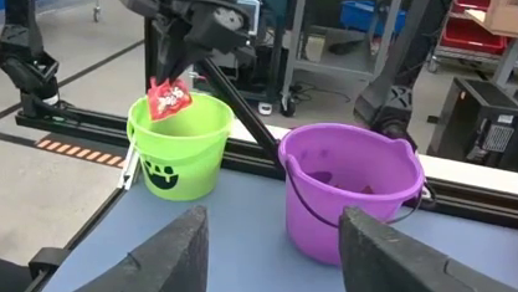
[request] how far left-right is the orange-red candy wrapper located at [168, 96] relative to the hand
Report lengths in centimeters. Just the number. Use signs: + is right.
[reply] -10
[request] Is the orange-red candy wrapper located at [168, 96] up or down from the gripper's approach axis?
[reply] down
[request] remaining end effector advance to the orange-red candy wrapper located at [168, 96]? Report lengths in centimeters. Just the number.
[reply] 42
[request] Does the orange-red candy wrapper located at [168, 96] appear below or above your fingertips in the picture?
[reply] above
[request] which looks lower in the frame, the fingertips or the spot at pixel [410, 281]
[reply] the spot at pixel [410, 281]
